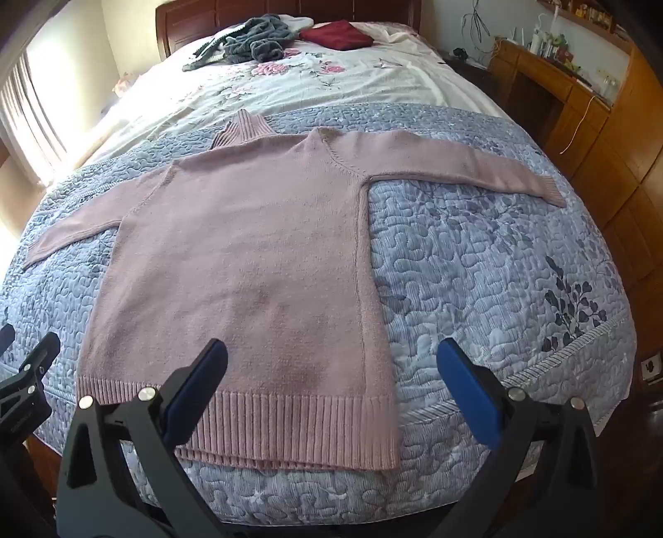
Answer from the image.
- Estimate the camera's range to the spot at (308, 185).
1) 592mm
2) 910mm
3) 1399mm
4) 385mm
- 4
- how much behind the spot at (261, 261) is the spot at (269, 173)
1) 104mm
2) 61mm
- 1
- Of the spot at (210, 253) and the spot at (393, 129), which sits deeper in the scene?
1) the spot at (393, 129)
2) the spot at (210, 253)
- 1
- depth from camera for the spot at (388, 414)
1) 213mm
2) 450mm
- 1
- The spot at (125, 321) from the spot at (393, 129), distance?
1) 838mm
2) 565mm
3) 256mm
4) 380mm
- 2
- The spot at (125, 321) — depth?
1) 261mm
2) 123mm
3) 179mm
- 1
- What distance separates the spot at (308, 185) from the spot at (269, 173)?
1) 262mm
2) 448mm
3) 89mm
4) 153mm
- 3
